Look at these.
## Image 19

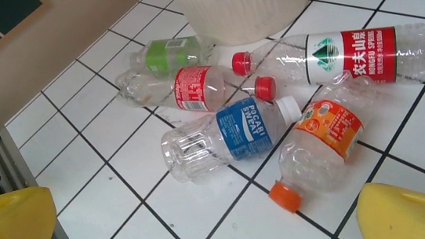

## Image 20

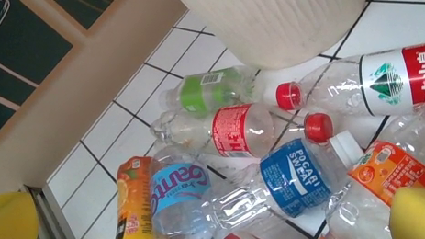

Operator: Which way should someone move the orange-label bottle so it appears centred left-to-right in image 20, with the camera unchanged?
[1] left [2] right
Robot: 2
